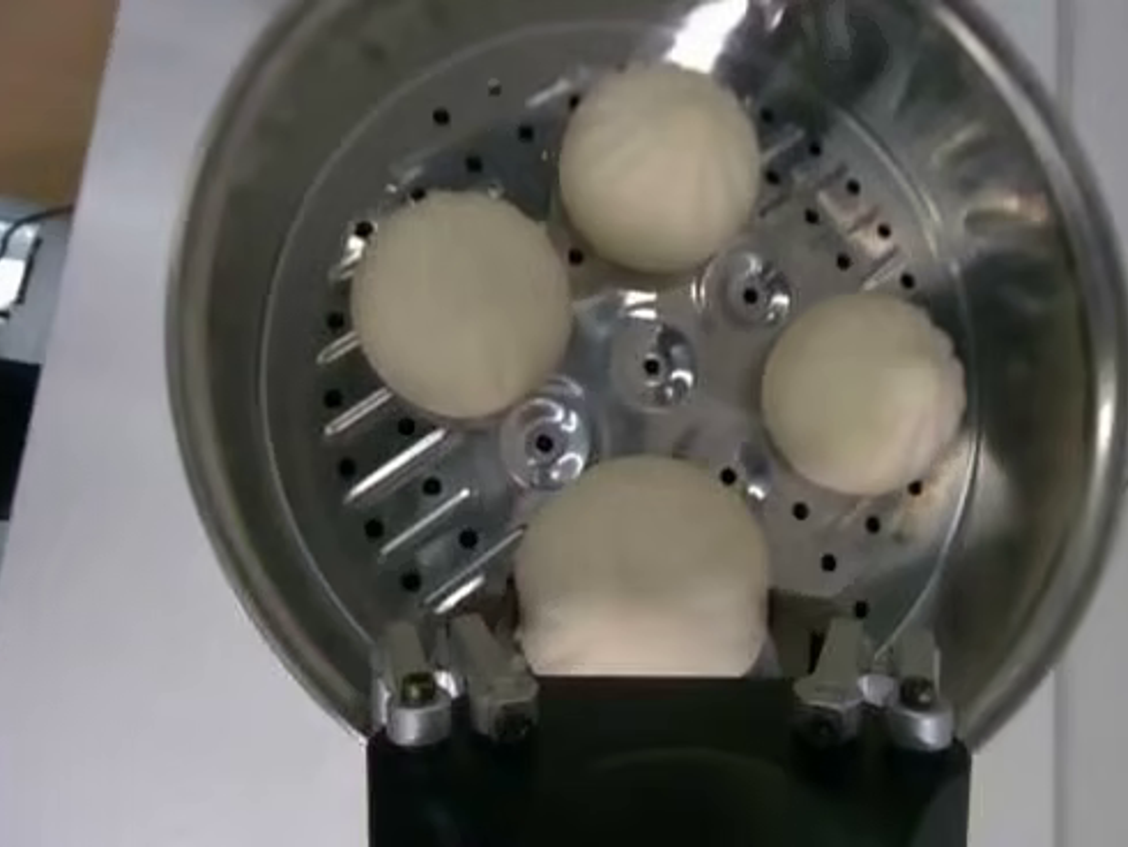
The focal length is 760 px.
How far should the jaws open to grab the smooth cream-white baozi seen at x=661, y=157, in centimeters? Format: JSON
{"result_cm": 7}

